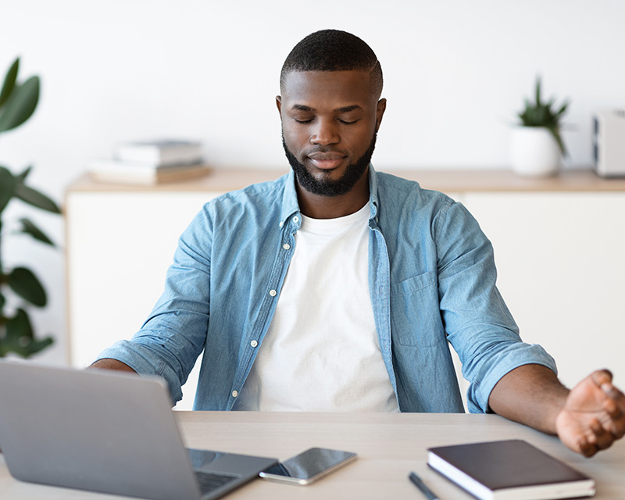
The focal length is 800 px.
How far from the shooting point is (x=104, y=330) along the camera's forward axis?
265 cm

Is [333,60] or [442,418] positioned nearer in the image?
[442,418]

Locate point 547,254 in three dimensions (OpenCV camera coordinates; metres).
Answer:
(0.76, 0.01, 2.58)

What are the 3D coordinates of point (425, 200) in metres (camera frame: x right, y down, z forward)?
(0.23, -0.10, 1.61)

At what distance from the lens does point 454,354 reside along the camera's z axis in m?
2.63

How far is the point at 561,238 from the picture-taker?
257 centimetres

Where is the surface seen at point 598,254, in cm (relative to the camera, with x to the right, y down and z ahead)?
(92, 1, 257)

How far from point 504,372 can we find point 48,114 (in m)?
2.20

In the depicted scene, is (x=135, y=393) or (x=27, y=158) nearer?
(x=135, y=393)

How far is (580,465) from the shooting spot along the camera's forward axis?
1.06 metres

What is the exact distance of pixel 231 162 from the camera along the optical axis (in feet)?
9.71

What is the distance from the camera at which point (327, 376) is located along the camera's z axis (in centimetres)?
151

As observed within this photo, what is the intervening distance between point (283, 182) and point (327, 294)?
0.27 m

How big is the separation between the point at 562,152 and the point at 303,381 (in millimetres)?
1578

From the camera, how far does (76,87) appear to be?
9.54ft

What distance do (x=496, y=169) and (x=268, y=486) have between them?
6.98ft

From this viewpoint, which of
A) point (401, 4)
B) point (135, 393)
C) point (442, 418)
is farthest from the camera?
point (401, 4)

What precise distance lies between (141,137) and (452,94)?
1152 millimetres

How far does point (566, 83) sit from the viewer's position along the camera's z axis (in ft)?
9.33

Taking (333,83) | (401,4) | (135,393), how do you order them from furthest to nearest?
1. (401,4)
2. (333,83)
3. (135,393)

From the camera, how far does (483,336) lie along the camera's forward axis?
140 cm

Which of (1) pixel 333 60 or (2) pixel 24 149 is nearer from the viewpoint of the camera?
(1) pixel 333 60

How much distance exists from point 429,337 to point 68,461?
76 centimetres
